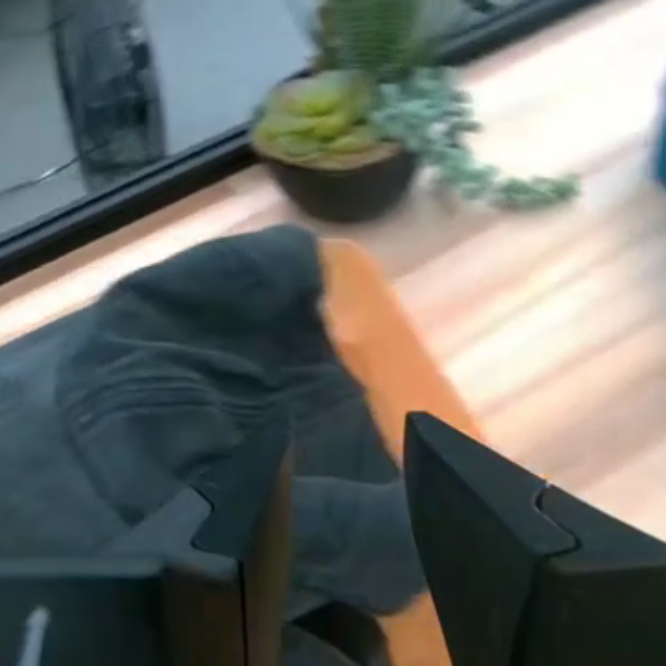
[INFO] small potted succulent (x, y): column 346, row 128
